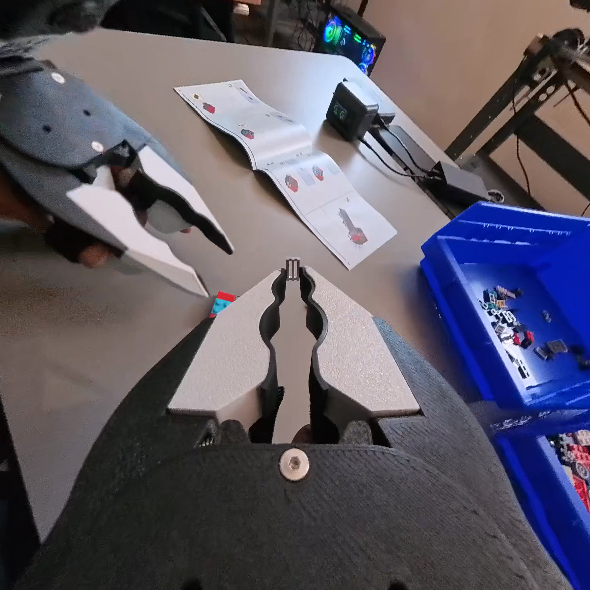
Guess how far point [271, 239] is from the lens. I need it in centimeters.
29.7 centimeters
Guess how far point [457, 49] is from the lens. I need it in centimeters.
197.5 centimeters
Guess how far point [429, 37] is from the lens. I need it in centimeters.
207.6 centimeters
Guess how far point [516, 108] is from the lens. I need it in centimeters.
165.9 centimeters
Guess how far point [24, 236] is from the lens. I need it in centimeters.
21.6 centimeters
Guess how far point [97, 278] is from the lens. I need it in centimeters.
21.9 centimeters
